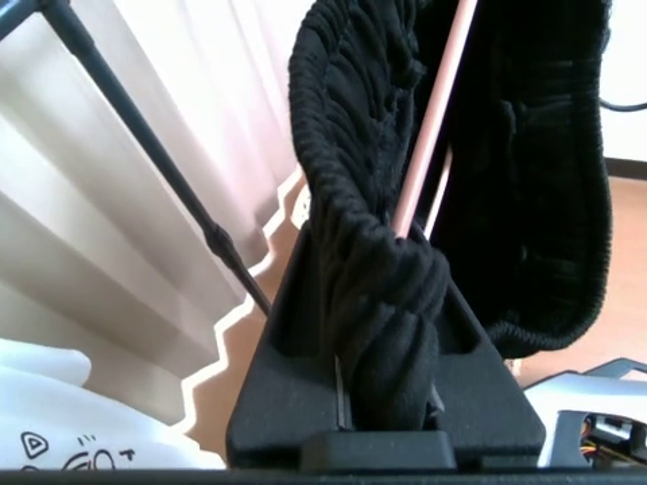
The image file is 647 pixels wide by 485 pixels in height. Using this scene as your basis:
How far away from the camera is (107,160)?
881mm

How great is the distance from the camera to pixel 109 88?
399 millimetres

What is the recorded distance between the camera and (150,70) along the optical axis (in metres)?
0.931

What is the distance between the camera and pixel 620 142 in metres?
1.582

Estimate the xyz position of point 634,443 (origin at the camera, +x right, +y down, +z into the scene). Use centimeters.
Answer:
(66.8, 43.4, 92.2)

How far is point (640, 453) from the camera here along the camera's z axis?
0.916 meters

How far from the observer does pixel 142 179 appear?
3.236 ft

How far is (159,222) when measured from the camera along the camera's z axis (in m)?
1.080

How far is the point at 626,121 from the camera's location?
1.517 m

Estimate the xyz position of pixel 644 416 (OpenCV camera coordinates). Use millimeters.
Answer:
(671, 365, 895)

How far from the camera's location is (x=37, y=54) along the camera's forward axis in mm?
698
